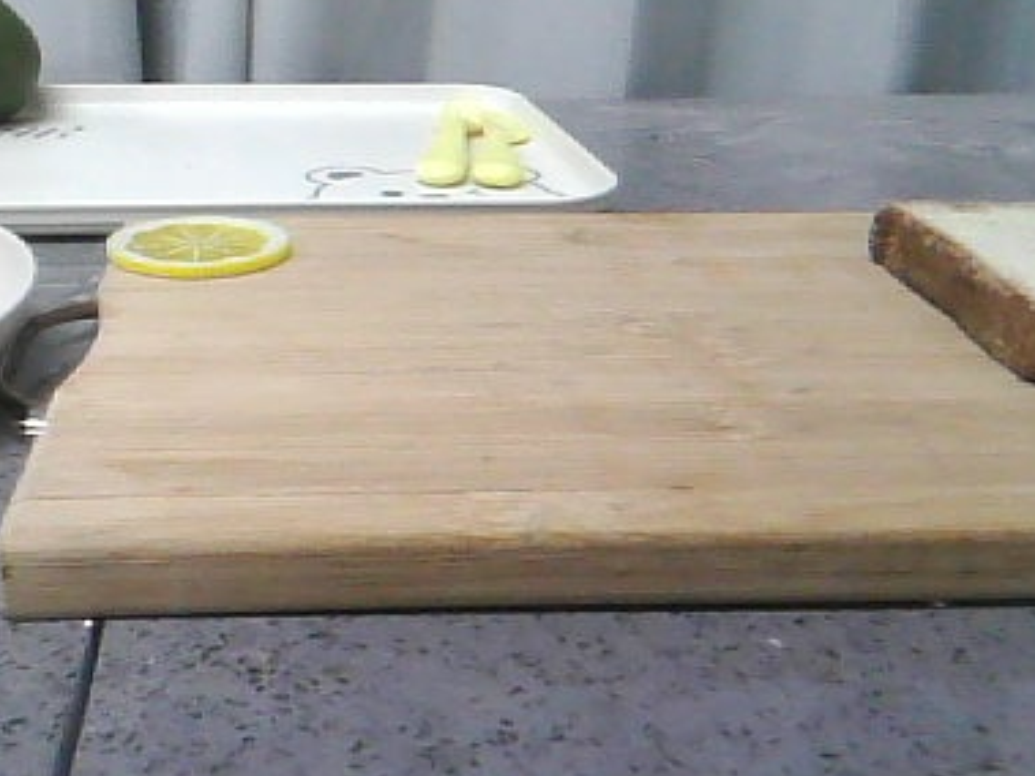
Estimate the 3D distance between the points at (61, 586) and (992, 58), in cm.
82.0
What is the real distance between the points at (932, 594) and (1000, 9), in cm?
73.3
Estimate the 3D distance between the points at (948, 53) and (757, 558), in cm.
76.7
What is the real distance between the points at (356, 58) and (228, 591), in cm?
62.2
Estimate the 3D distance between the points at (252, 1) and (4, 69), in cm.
17.4
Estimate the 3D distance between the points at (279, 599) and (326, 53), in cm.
60.3
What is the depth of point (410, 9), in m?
0.835
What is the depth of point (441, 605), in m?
0.261
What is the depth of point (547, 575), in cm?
25.8
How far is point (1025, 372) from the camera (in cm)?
32.4
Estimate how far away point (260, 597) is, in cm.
25.9
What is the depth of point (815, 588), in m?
0.262
